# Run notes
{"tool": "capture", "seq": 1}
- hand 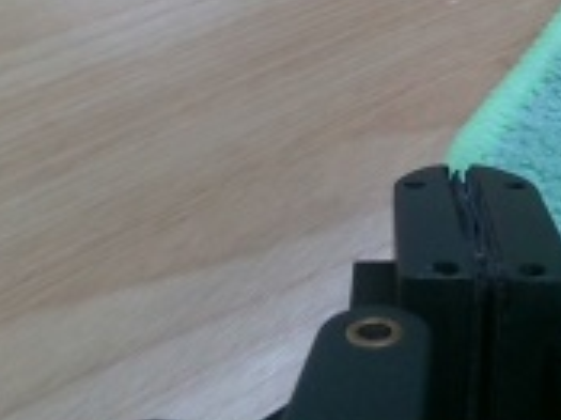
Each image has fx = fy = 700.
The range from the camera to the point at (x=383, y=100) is 12.9 centimetres.
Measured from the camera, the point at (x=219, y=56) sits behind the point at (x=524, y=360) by 5.9 centimetres.
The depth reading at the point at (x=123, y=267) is 11.4 centimetres.
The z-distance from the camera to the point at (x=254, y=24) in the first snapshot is 13.8 centimetres.
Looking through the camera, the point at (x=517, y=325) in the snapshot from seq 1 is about 7.5 centimetres away.
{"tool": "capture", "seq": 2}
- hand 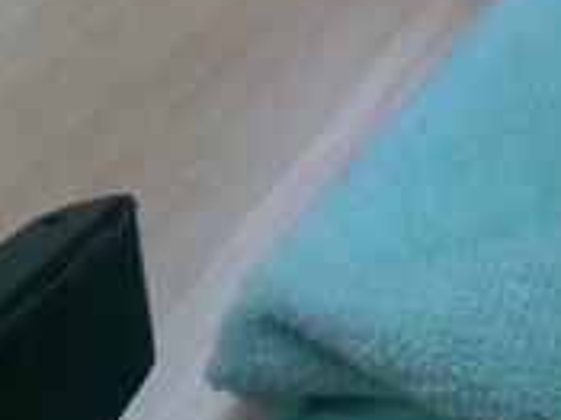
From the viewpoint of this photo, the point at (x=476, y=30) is 15.3 centimetres away.
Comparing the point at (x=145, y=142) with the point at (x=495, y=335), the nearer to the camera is the point at (x=495, y=335).
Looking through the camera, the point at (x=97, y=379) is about 8.6 centimetres away.
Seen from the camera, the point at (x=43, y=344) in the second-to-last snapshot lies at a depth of 10.8 centimetres.
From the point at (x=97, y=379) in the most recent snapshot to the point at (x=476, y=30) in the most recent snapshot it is 11.1 centimetres.
